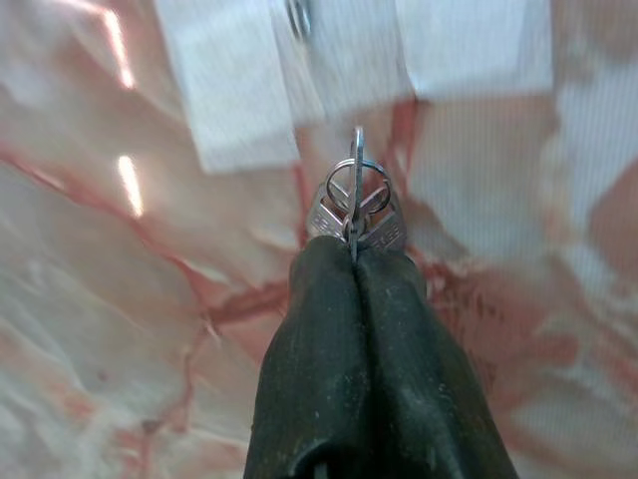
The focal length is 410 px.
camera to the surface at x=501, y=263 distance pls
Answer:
11.8cm, roughly.
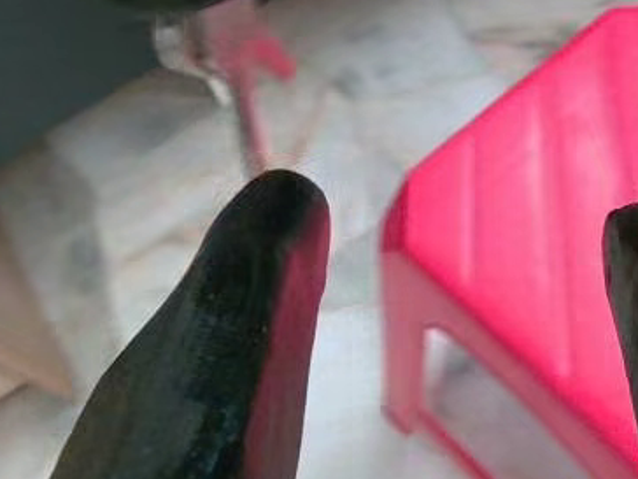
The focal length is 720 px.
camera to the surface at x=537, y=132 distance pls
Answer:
41.8cm, roughly.
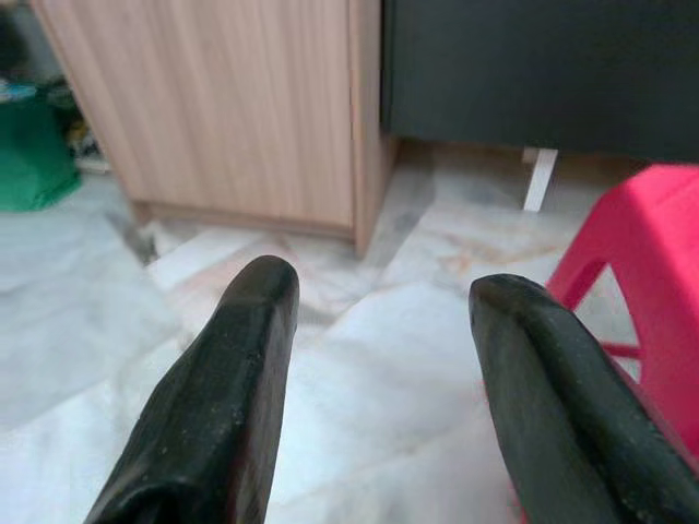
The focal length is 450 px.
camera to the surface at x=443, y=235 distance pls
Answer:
104.4cm, roughly.
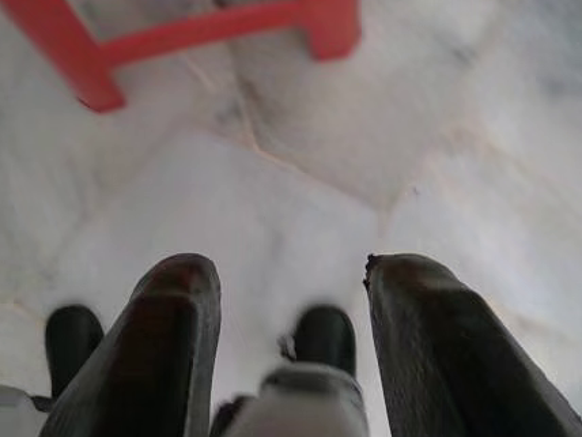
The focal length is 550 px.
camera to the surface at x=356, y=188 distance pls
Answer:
63.4cm, roughly.
